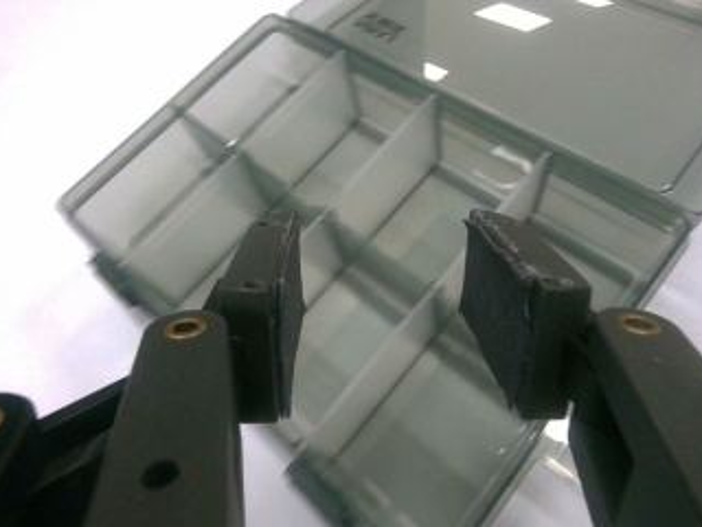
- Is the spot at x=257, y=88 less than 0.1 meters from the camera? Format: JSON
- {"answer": false}
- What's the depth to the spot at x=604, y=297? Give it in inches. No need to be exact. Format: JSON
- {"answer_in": 7}
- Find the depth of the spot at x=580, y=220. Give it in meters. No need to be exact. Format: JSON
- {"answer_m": 0.19}
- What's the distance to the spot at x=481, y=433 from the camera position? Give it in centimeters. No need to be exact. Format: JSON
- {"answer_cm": 17}
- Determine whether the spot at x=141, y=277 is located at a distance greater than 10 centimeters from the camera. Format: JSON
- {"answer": true}
